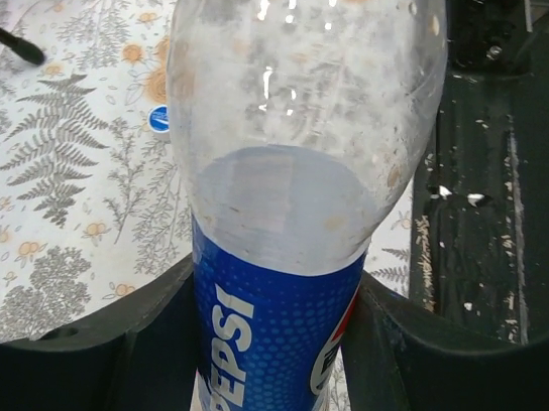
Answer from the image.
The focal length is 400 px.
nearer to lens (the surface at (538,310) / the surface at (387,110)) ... the surface at (387,110)
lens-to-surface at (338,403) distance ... 0.29 meters
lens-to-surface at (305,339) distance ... 0.10 meters
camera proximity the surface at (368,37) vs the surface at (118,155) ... the surface at (368,37)
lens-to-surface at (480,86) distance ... 0.37 meters
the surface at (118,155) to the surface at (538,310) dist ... 0.38 meters
